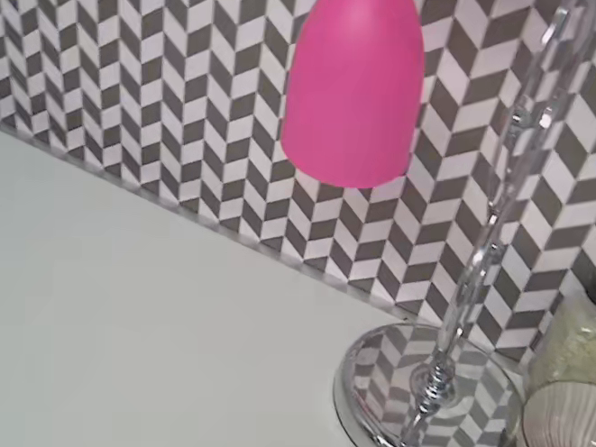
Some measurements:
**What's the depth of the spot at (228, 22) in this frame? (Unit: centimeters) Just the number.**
54.3

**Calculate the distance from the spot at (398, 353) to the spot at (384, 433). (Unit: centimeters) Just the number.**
7.9

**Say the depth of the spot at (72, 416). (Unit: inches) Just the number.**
15.3

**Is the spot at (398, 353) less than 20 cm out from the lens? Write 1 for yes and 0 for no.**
0

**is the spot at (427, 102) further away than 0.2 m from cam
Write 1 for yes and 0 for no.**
1

